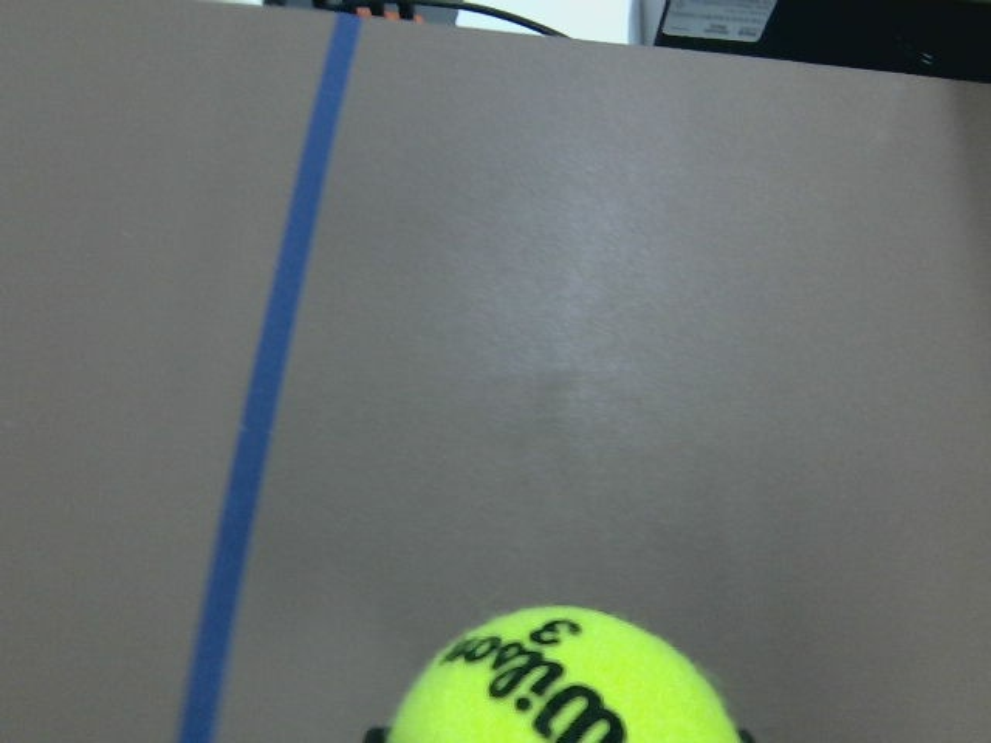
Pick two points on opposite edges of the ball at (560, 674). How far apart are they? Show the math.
True size ≈ 5.5 cm
Edges: (421, 674), (702, 674)
Size in the image = 702 - 421 = 281 px
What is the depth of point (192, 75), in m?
0.291
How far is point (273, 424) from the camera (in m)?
0.240
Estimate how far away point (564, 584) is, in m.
0.220
